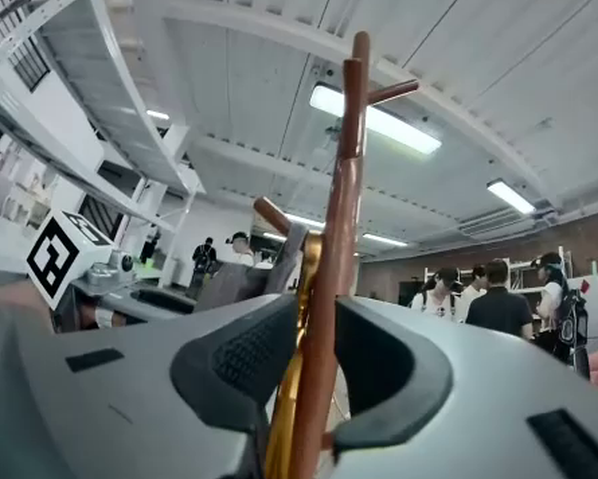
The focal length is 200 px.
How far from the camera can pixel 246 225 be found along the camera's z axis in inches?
207.96

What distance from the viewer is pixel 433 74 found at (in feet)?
3.416

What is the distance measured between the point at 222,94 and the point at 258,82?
53.3 centimetres

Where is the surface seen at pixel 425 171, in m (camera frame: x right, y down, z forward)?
(1.670, -0.846, 2.274)

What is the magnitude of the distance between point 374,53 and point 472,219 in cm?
357.7

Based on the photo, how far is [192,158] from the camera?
3.076 meters

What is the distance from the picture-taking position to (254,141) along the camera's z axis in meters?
2.610

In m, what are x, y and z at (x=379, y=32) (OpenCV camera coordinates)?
(0.538, -1.397, 0.881)

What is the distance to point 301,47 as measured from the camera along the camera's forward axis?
3.319 feet

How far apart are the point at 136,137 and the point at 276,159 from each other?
6.776ft

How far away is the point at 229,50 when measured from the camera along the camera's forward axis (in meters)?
1.282

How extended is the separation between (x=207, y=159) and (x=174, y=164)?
2260mm

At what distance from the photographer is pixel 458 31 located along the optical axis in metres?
0.648

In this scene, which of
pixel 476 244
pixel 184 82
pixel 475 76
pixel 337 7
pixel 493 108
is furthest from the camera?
pixel 476 244

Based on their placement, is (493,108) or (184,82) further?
(184,82)

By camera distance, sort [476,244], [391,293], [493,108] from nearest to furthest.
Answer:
[493,108] < [476,244] < [391,293]

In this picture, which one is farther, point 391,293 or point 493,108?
point 391,293

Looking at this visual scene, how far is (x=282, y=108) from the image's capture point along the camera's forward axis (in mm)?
1888

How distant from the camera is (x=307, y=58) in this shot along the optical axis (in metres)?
1.247

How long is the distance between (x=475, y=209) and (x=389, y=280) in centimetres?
295.6

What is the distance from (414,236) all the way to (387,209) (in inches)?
54.42

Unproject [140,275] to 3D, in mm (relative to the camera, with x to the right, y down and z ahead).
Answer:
(-1149, 302, 1329)

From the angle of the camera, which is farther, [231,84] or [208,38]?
[231,84]
